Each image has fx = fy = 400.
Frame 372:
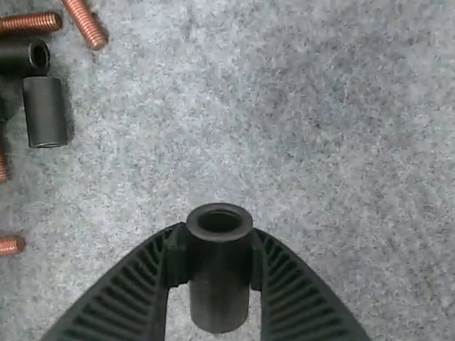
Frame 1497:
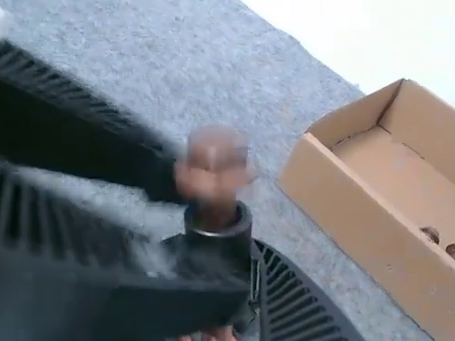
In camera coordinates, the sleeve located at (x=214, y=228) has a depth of 106 mm.
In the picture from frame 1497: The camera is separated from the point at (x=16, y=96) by 91 mm.
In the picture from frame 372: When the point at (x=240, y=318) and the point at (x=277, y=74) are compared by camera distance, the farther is the point at (x=277, y=74).
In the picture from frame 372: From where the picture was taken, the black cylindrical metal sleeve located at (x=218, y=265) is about 116 mm away.
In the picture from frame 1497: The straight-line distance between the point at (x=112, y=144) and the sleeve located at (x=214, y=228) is 33 mm.
